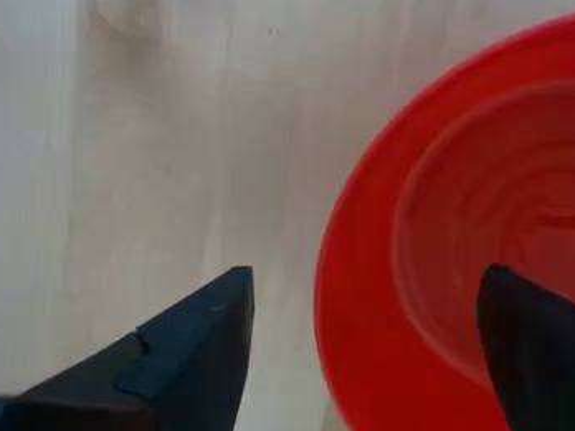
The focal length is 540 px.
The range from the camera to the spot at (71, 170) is 0.16m.
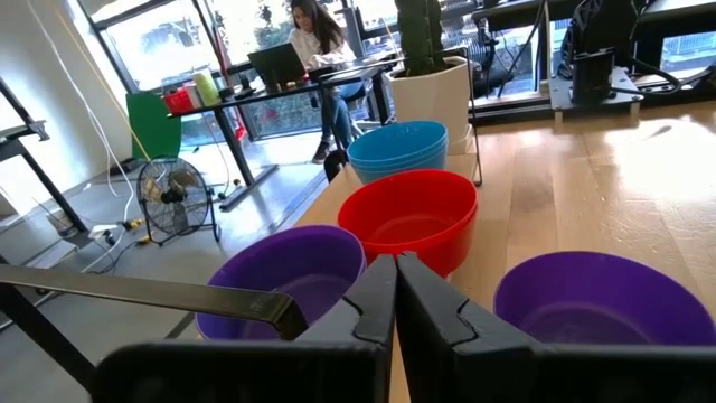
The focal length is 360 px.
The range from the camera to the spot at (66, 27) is 3.64m.
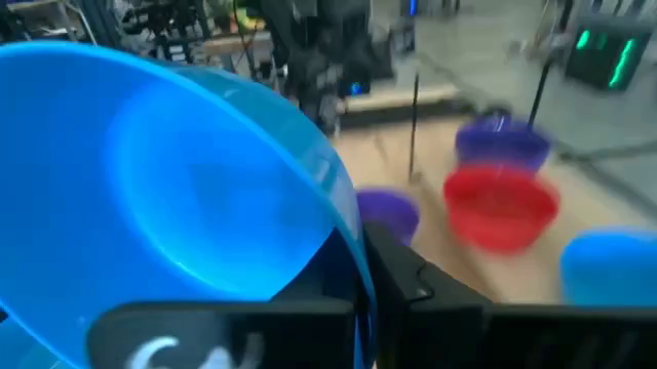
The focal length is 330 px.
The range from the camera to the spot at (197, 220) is 0.15m.
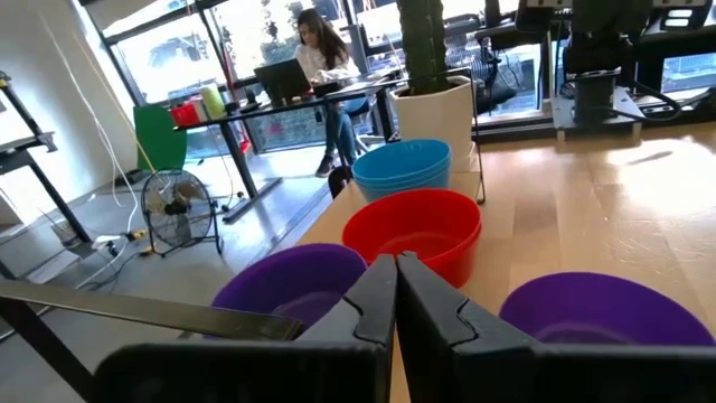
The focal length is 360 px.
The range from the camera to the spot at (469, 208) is 0.32m.
